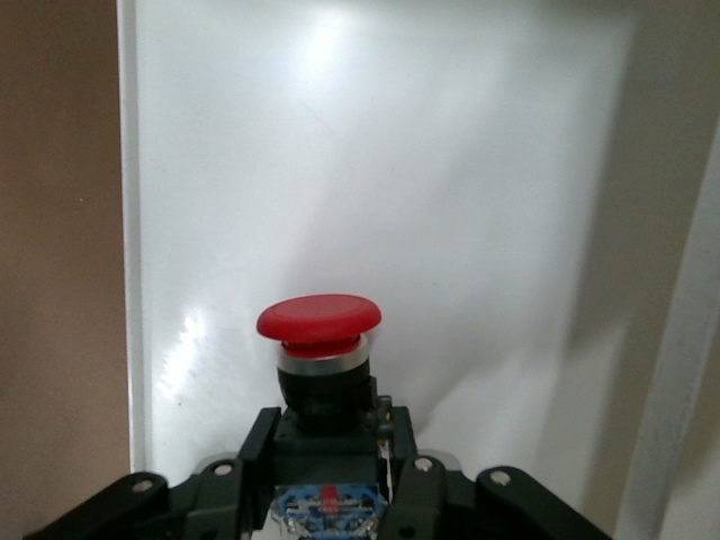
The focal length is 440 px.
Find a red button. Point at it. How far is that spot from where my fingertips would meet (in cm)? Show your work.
Where the fingertips would meet: at (333, 430), depth ≈ 16.4 cm
Red button: at (318, 325), depth ≈ 13.2 cm
Forward = object depth - fingertip depth = 13.2 - 16.4 = -3.2 cm
Right of the fingertips ≈ -0.2 cm
Down from the fingertips ≈ -4.3 cm
Distance = √(forward² + right² + down²) = √((-3.2)² + (-0.2)² + (-4.3)²) = 5.4 cm
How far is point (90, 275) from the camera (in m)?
0.326
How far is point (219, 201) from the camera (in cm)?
15.7
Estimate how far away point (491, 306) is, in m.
0.164
